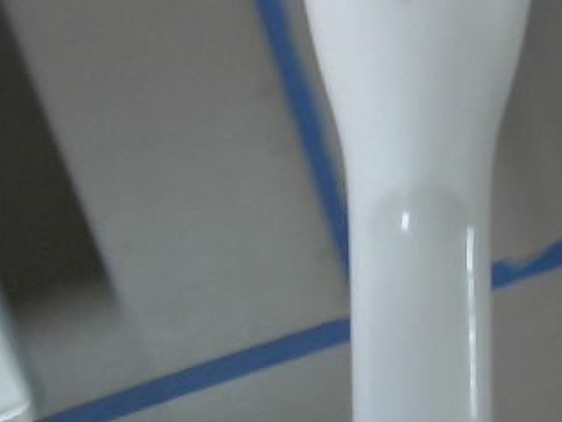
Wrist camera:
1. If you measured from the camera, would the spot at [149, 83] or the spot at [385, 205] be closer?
spot at [385, 205]
